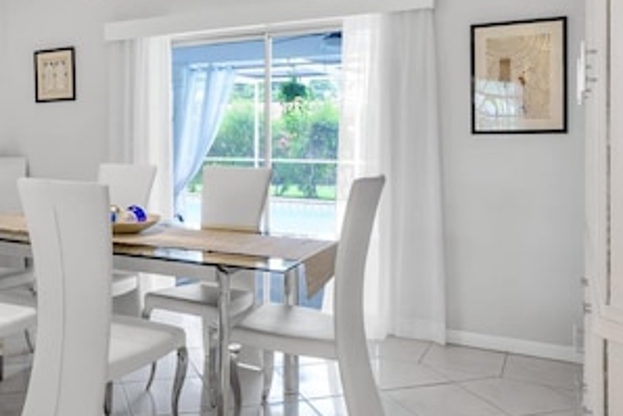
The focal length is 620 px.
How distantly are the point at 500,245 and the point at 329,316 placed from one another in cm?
149

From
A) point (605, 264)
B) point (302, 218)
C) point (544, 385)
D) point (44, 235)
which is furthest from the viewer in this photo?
point (302, 218)

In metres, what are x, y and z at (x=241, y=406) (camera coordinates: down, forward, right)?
(0.87, 2.85, -0.33)

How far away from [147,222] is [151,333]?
2.17ft

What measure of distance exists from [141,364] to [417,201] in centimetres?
209

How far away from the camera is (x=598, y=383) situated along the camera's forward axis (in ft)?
5.83

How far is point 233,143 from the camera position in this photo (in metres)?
4.38

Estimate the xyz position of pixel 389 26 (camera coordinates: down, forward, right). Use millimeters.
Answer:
(-1094, 3779, 445)

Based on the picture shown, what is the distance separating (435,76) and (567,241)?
3.69ft

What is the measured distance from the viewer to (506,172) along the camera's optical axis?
372 centimetres

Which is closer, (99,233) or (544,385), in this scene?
(99,233)

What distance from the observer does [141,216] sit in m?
2.90

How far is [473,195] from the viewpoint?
3798mm

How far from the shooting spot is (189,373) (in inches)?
126

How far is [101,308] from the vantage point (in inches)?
78.6

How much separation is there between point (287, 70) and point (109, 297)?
101 inches

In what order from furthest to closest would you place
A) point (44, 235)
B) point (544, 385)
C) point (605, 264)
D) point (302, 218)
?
point (302, 218) → point (544, 385) → point (44, 235) → point (605, 264)

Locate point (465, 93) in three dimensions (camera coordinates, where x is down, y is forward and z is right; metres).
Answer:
(-0.67, 3.74, 0.85)

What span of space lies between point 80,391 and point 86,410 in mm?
64

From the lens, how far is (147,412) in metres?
2.72

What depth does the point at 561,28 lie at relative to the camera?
11.4ft

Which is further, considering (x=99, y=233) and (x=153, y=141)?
(x=153, y=141)
